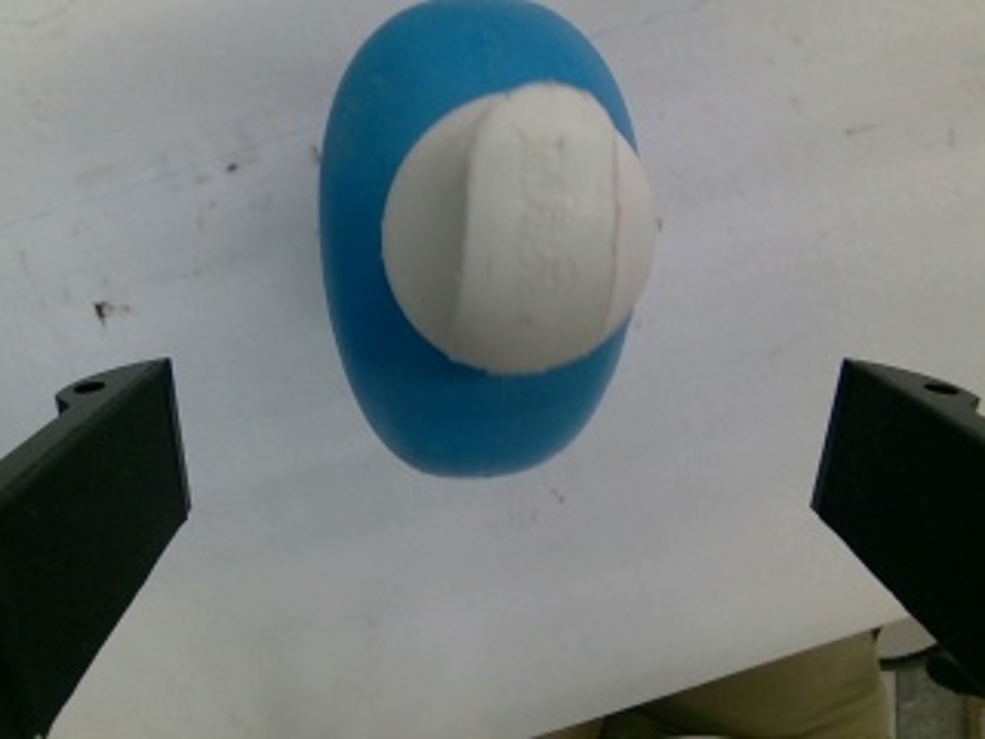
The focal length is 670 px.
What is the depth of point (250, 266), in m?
0.260
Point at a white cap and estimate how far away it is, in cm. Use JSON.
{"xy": [518, 229], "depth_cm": 7.1}
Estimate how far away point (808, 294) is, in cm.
28.0
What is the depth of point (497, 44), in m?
0.093
